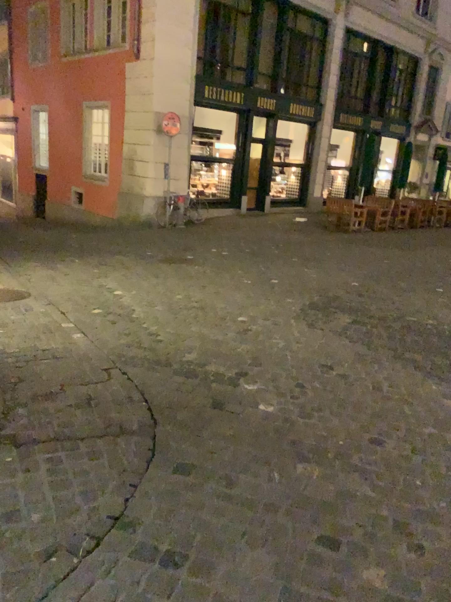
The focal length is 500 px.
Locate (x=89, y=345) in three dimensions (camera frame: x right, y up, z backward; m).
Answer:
(-1.01, -0.38, -3.72)

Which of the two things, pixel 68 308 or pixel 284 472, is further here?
pixel 68 308

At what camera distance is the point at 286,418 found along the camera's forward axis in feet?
9.13

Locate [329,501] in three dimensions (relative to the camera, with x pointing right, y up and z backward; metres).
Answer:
(0.44, -0.86, -2.08)

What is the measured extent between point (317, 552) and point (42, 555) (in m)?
0.96

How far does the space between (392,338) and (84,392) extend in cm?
269

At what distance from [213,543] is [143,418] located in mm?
986

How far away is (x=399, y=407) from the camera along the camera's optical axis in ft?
9.87

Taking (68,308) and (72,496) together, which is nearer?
(72,496)

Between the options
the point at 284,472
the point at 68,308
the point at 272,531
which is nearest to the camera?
the point at 272,531

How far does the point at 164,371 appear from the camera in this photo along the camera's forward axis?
3.34 meters

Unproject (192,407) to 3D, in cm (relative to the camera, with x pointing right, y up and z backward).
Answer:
(-18, -64, -285)

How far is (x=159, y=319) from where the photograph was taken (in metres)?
4.51

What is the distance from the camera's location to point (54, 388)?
9.55 ft

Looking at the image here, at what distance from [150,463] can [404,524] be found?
3.60ft

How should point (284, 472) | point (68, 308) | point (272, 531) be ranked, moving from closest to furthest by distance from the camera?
point (272, 531) → point (284, 472) → point (68, 308)

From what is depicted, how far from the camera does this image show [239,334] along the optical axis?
4.25m

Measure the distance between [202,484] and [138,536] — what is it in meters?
0.40

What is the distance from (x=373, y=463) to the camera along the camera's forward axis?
7.84 ft

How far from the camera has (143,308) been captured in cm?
484

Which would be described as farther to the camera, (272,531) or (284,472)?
(284,472)

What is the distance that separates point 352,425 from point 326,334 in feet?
5.48

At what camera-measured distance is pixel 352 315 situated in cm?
497
